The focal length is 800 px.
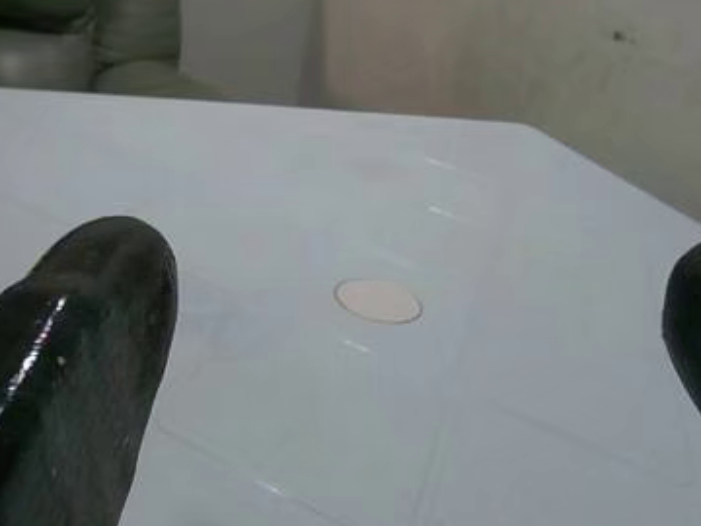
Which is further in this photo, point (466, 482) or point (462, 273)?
point (462, 273)

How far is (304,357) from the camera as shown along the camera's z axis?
0.366 m

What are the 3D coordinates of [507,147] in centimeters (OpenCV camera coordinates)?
(16.3, -12.0, 80.7)

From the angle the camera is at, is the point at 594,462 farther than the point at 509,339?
No

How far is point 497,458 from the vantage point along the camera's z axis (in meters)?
0.324

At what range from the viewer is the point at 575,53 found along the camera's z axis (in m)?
1.009

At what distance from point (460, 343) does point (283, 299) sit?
0.094 meters

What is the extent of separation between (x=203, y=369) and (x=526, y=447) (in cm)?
14.1

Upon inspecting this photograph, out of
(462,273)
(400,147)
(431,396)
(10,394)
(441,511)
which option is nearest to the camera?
(10,394)

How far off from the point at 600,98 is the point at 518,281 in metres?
0.574

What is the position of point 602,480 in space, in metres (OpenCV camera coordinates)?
(0.103, 0.088, 0.323)

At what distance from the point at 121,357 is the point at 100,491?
13mm

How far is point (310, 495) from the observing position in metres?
0.284

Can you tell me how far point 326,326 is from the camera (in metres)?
0.396

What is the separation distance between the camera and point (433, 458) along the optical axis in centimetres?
31.6

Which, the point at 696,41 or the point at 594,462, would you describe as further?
the point at 696,41

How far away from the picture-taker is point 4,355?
0.068 metres

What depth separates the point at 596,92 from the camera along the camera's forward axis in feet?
3.226

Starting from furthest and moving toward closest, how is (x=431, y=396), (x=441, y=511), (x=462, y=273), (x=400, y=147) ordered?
(x=400, y=147), (x=462, y=273), (x=431, y=396), (x=441, y=511)

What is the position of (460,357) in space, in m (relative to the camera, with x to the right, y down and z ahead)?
(0.055, 0.047, 0.393)

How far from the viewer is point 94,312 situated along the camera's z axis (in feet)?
0.243

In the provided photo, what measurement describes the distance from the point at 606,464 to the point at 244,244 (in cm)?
23.6

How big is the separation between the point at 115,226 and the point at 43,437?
0.037m
